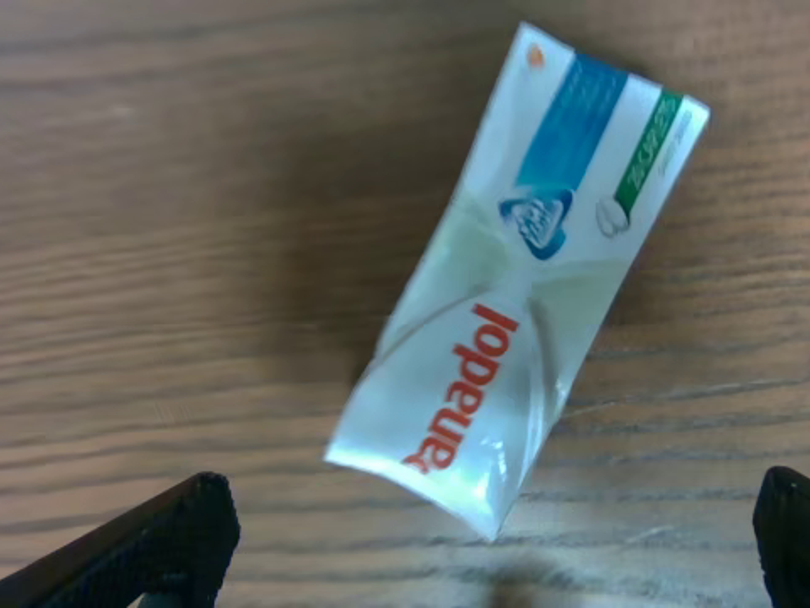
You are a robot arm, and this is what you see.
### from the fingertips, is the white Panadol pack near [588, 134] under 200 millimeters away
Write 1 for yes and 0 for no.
1

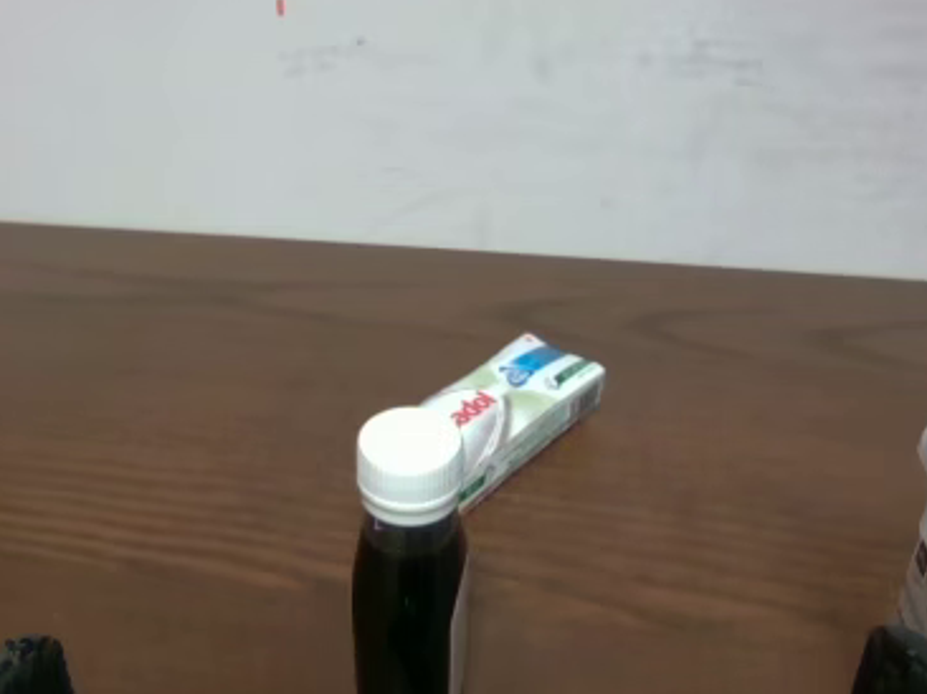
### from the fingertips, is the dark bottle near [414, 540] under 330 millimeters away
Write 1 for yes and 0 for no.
1

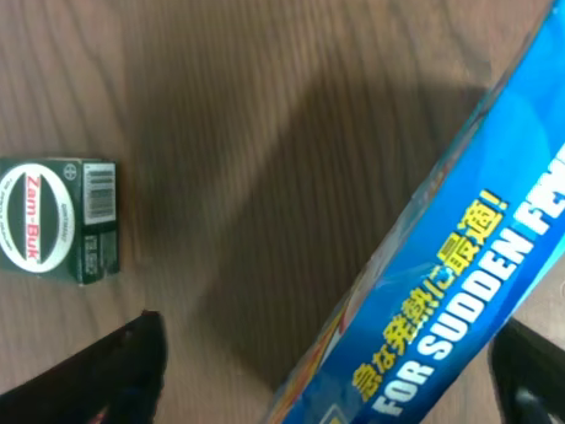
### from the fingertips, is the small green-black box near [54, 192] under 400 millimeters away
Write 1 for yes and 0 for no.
1

